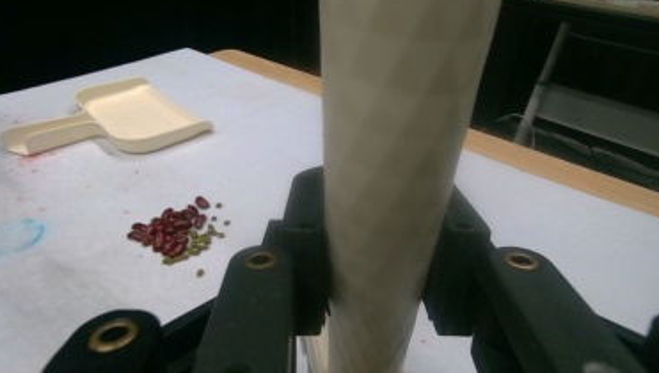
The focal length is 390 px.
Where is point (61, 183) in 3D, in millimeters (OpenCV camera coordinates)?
(-253, -3, 367)

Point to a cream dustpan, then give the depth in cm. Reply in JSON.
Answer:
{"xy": [112, 111], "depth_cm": 49.1}

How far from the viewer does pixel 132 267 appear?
0.29 m

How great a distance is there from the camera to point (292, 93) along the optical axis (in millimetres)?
565

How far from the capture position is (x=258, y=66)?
69.0 cm

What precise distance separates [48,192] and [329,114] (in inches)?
15.35

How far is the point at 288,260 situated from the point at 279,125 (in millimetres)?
425

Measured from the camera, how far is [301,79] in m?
0.65

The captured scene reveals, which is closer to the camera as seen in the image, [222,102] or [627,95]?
[222,102]

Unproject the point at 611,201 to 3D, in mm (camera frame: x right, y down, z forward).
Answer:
(313, 17, 418)

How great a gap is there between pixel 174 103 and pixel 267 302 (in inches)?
19.72

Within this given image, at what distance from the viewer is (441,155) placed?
61 mm

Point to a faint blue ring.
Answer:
[4,240]

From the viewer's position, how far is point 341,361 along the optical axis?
98 millimetres

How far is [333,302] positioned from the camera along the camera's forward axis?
0.290 ft

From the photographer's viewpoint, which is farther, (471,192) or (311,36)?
(311,36)

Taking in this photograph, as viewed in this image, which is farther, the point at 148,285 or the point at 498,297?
the point at 148,285

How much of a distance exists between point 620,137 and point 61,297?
5.848 ft

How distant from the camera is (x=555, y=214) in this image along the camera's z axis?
0.37 metres
